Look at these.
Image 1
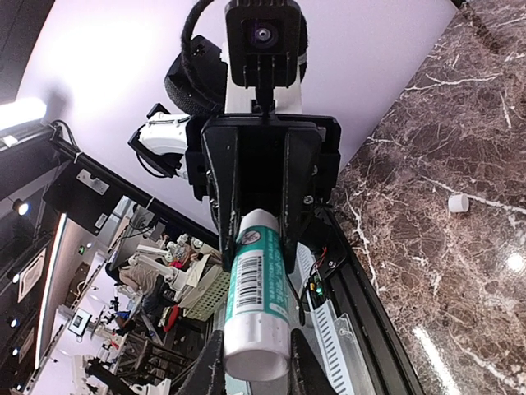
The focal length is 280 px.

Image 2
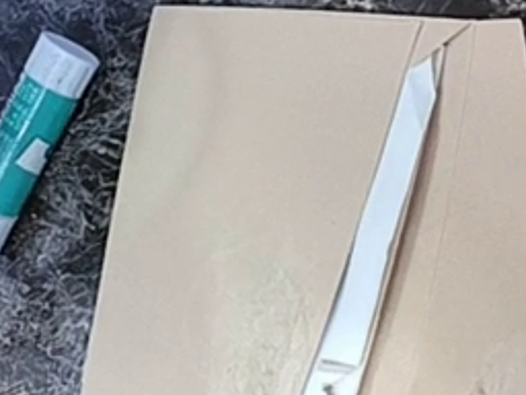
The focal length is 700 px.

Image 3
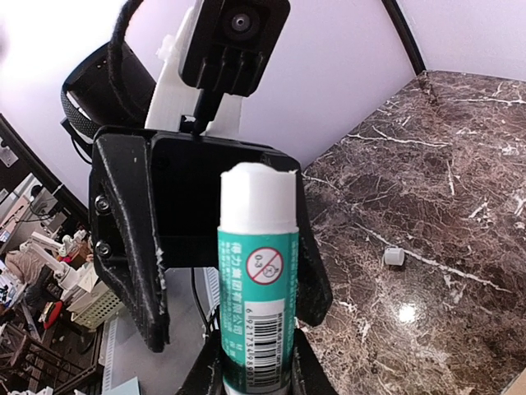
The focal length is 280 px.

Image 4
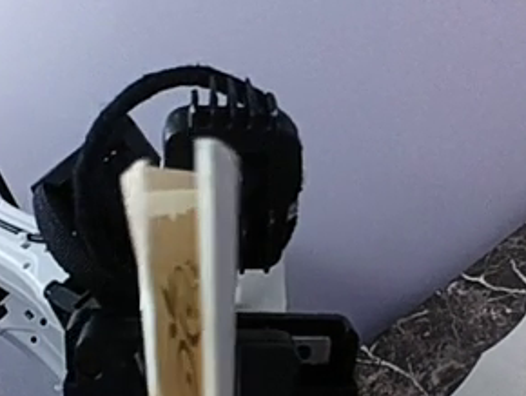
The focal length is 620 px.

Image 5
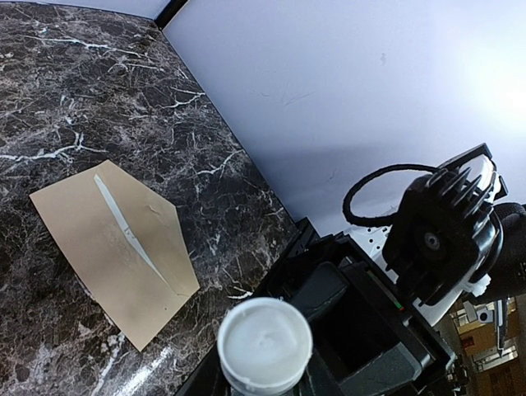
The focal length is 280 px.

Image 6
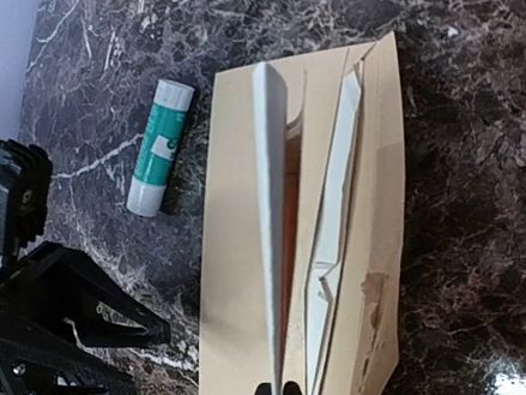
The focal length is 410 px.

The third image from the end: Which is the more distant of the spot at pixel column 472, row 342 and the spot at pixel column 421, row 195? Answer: spot at pixel column 421, row 195
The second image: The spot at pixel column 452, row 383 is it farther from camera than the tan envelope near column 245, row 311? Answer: Nope.
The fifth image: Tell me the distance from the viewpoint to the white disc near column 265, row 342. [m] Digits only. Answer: 0.058
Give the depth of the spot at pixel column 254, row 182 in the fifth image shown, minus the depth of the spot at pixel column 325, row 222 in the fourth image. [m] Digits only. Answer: -0.147
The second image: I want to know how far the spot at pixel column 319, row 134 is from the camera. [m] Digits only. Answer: 0.199
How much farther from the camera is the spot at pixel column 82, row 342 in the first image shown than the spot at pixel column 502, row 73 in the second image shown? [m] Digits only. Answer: 2.428
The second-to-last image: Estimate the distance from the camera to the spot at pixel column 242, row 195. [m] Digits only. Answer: 0.574
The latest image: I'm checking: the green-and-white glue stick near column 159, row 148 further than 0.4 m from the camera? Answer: Nope.
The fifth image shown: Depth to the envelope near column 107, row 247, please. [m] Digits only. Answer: 0.301
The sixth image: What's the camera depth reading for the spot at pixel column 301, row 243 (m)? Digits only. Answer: 0.185
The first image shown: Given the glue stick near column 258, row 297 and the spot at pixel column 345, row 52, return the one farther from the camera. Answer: spot at pixel column 345, row 52
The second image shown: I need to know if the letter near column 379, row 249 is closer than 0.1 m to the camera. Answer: Nope.
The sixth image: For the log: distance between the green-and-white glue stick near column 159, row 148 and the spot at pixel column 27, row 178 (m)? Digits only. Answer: 0.095
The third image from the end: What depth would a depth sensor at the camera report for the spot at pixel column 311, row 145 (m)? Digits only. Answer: 0.763
